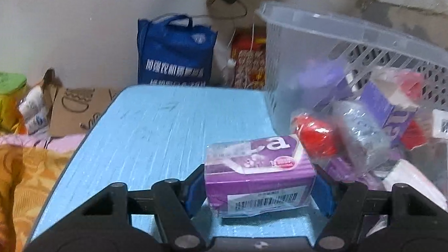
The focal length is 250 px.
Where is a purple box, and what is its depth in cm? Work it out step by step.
Location: (252, 178)
Opposite edges: (205, 183), (314, 170)
Apparent span = √((314 − 205)² + (183 − 170)²) = 110 px
Real span ≈ 5.9 cm
Depth = focal length × real span ÷ apparent span = 250 × 5.9 ÷ 110 = 13.4 cm
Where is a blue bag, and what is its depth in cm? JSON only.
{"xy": [176, 55], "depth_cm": 70.7}
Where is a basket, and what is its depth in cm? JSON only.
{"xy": [301, 38], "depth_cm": 19.0}
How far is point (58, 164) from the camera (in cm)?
45.7
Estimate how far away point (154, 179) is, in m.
0.18
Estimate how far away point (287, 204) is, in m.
0.14
